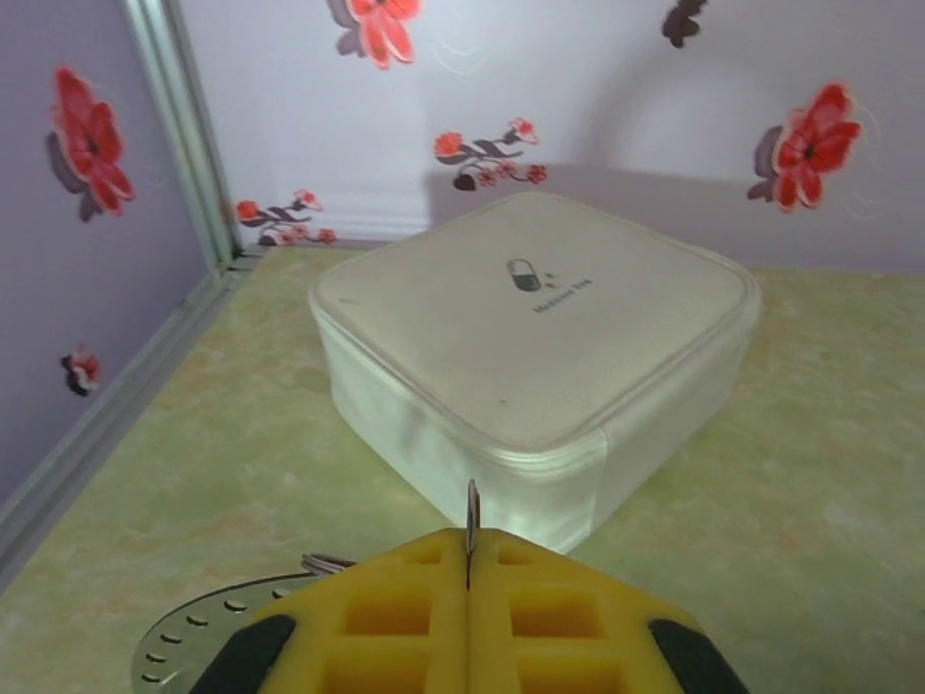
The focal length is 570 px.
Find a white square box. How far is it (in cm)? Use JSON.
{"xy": [535, 362], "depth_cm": 31.8}
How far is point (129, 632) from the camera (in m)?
0.292
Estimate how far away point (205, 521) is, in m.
0.345
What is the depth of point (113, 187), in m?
0.499
